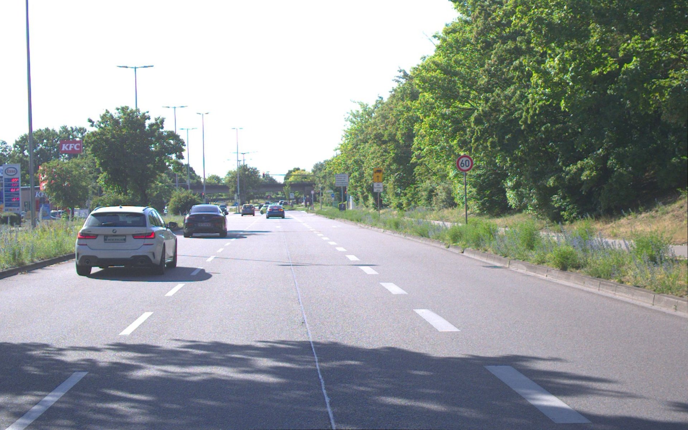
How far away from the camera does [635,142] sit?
4339cm

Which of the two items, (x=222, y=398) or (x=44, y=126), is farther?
(x=44, y=126)

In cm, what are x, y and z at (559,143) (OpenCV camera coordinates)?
(884, -270, 4974)

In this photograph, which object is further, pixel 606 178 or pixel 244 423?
pixel 606 178

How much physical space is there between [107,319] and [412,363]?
572 cm

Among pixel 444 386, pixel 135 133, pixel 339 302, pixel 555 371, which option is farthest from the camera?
pixel 135 133

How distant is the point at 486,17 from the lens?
49.4 m

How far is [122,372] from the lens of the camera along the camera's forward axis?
11028 mm

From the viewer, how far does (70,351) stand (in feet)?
41.4

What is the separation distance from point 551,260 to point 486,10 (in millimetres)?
26359

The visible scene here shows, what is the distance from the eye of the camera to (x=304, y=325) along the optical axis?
15050mm

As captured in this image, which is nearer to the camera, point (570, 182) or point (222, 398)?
point (222, 398)

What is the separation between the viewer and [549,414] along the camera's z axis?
8819 mm

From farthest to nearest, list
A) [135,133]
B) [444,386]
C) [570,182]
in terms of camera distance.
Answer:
[135,133] → [570,182] → [444,386]

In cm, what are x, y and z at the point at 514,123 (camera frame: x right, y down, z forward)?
(633, -318, 4503)

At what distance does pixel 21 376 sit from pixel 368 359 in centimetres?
326

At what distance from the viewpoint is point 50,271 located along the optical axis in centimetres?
2664

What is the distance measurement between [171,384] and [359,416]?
2.25 metres

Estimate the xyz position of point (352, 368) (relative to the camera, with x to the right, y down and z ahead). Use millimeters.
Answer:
(95, 1445, 11325)

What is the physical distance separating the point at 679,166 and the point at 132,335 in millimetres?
29552

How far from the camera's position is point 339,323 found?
15.4 metres

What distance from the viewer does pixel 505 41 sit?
47.8 metres

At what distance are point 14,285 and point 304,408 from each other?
14.3 metres
